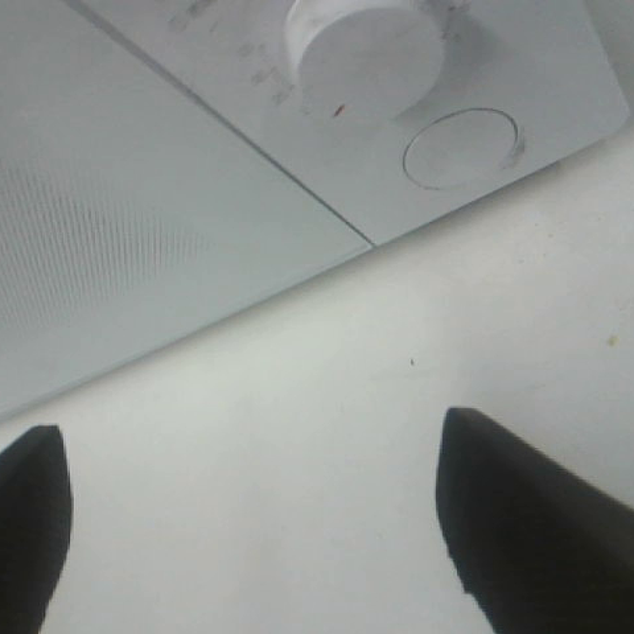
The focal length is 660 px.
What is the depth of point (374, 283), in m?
0.271
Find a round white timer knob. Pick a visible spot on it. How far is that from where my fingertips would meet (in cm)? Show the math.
Where the fingertips would meet: pixel (240, 465), depth ~ 12.0 cm
Round white timer knob: pixel (366, 58), depth ~ 15.6 cm
Ahead = object depth - fingertip depth = 15.6 - 12.0 = 3.6 cm
Right of the fingertips ~ 3.0 cm
Down from the fingertips ~ -8.7 cm
Total distance = sqrt(ahead**2 + right**2 + down**2) = sqrt(3.6**2 + 3.0**2 + (-8.7)**2) = 9.9 cm
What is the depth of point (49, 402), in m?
0.367
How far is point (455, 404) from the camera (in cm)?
22.7
